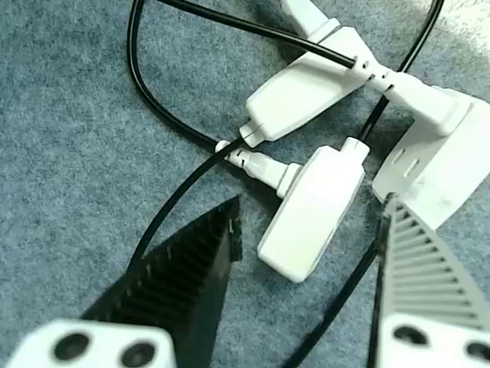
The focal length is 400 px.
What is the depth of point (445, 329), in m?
0.075
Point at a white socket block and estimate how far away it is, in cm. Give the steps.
Position in the image: (434, 170)
Endpoints: (408, 129), (476, 186)
Size in the image = sqrt((476 - 408)**2 + (186 - 129)**2) = 89 px
Real size ~ 3.0 cm
Depth = focal length * real size / size in the image = 400 * 3.0 / 89 = 13.5 cm
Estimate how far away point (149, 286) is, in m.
0.091
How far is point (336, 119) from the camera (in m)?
0.164
